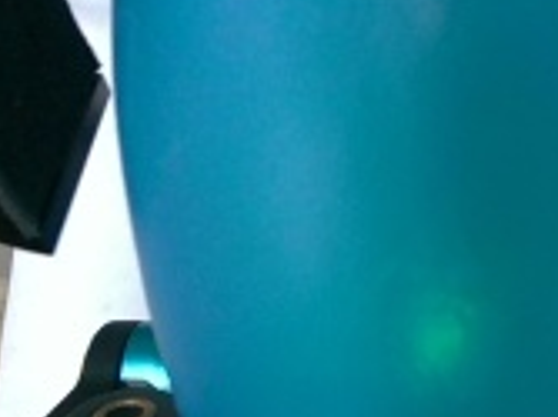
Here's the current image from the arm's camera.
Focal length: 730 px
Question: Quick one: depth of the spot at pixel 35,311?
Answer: Roughly 30.2 centimetres from the viewpoint.

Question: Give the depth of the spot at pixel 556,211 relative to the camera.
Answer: Somewhere near 4.0 centimetres.

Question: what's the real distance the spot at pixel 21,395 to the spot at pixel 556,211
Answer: That's roughly 28.1 centimetres.

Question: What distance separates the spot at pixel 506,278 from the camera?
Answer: That's 4.1 centimetres.

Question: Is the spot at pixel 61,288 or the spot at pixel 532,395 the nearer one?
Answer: the spot at pixel 532,395

